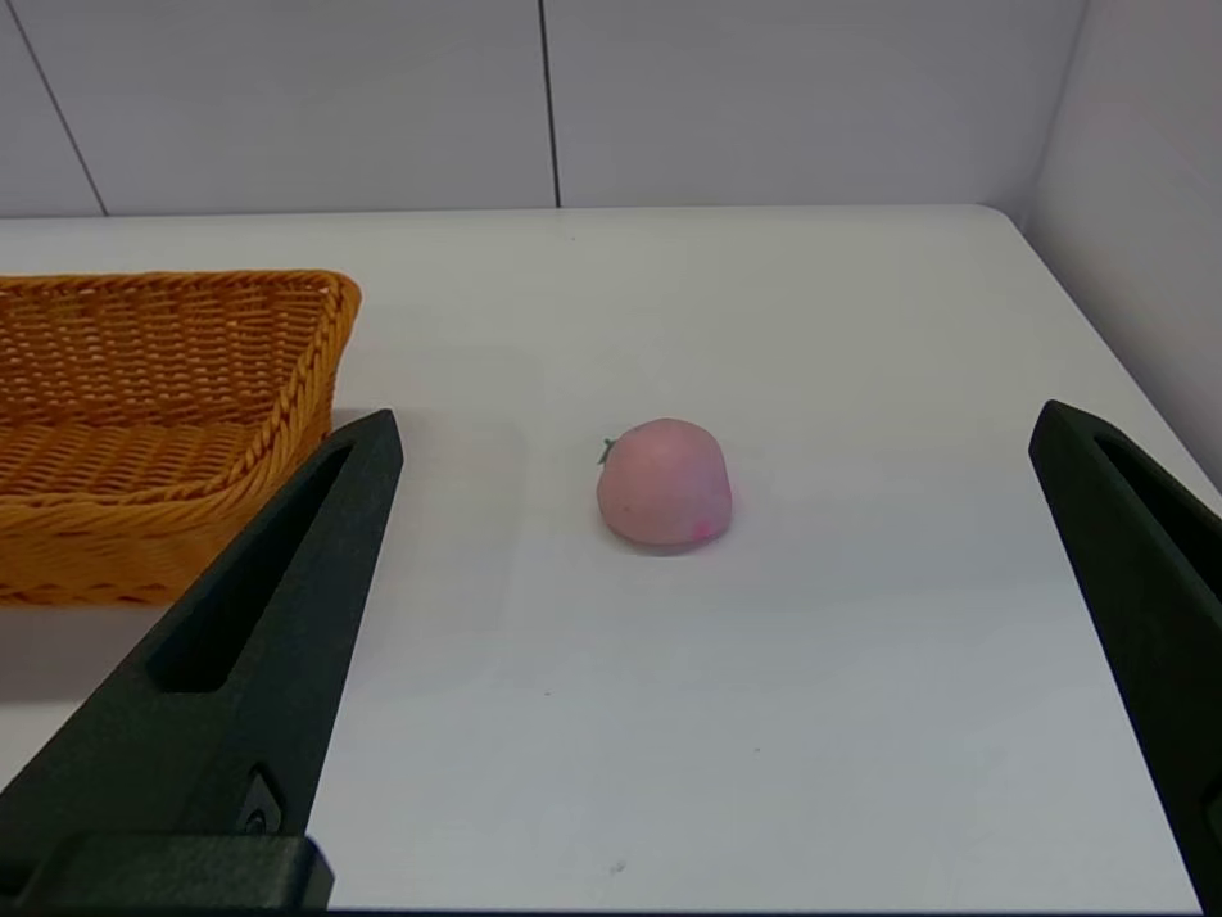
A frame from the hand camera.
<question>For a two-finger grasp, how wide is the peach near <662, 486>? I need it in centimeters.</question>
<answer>A grasp on the peach near <662, 486> requires a jaw opening of about 6 cm.</answer>
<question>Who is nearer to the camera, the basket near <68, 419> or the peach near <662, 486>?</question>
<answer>Comparing how far the basket near <68, 419> and the peach near <662, 486> are from the camera, the nearer is the peach.</answer>
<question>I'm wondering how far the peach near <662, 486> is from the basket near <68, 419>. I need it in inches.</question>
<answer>The real-world distance between the basket near <68, 419> and the peach near <662, 486> is approximately 13 in.</answer>
